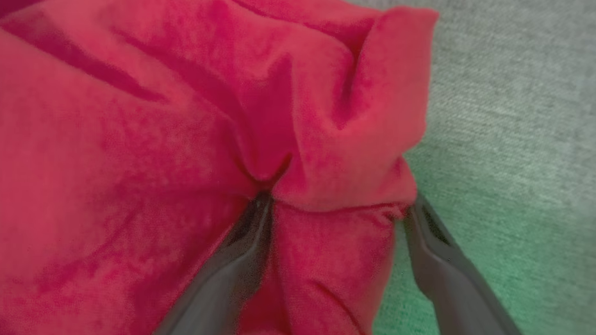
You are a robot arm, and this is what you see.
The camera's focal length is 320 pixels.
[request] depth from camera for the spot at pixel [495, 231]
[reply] 9.7 cm.
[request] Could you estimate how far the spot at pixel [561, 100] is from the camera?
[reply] 8.9 cm.
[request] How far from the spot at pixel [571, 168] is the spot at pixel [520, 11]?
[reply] 5.2 cm.
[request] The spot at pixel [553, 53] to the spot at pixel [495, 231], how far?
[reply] 5.9 cm.
